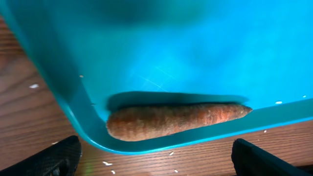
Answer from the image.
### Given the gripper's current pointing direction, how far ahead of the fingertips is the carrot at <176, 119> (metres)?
0.031

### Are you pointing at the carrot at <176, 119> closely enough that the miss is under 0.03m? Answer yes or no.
Yes

